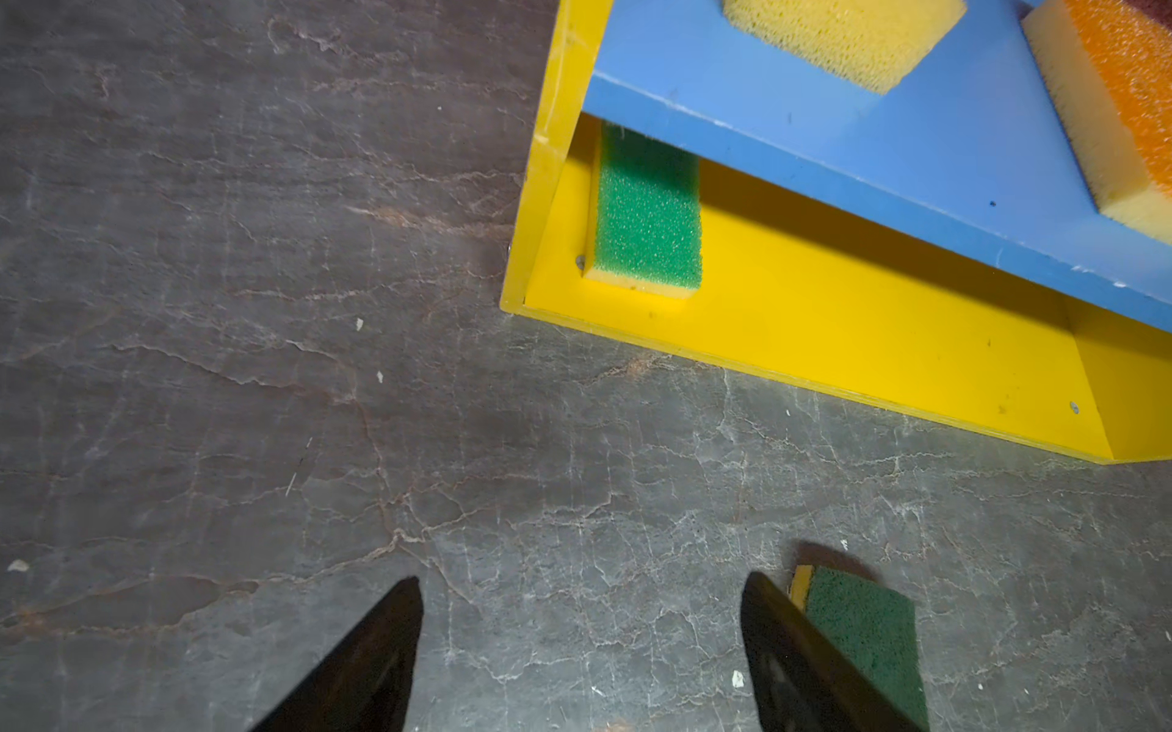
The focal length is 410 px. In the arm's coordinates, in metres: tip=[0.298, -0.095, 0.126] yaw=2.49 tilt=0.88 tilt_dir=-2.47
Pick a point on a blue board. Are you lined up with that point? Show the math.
Blue board: pixel (954, 146)
Spot straight below the gripper: (513, 564)
Offset right in the picture ≈ 0.134 m
Offset up in the picture ≈ 0.137 m
Picture right, in the arm's axes = (cos(yaw), sin(yaw)) = (cos(2.49), sin(2.49)) = (-0.795, 0.606)
Picture up, in the arm's axes = (-sin(yaw), cos(yaw)) = (-0.606, -0.795)
Move = offset right × picture right + offset up × picture up = 0.134 × (-0.795, 0.606) + 0.137 × (-0.606, -0.795) = (-0.190, -0.028) m
Goal = tip + move = (0.298, -0.095) + (-0.190, -0.028) = (0.108, -0.123) m
Distance to move = √((-0.190)² + (-0.028)²) = 0.192 m
Lined up (within 0.02 m)? 0.192 ≥ 0.02, so no
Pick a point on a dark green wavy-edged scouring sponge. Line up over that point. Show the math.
Dark green wavy-edged scouring sponge: pixel (644, 194)
Spot straight below the gripper: (513, 564)
Offset right in the picture ≈ 0.063 m
Offset up in the picture ≈ 0.194 m
Picture right, in the arm's axes = (cos(yaw), sin(yaw)) = (cos(2.49), sin(2.49)) = (-0.795, 0.606)
Picture up, in the arm's axes = (-sin(yaw), cos(yaw)) = (-0.606, -0.795)
Move = offset right × picture right + offset up × picture up = 0.063 × (-0.795, 0.606) + 0.194 × (-0.606, -0.795) = (-0.168, -0.116) m
Goal = tip + move = (0.298, -0.095) + (-0.168, -0.116) = (0.130, -0.211) m
Distance to move = √((-0.168)² + (-0.116)²) = 0.204 m
Already lined up (within 0.02 m)? 0.204 ≥ 0.02, so no
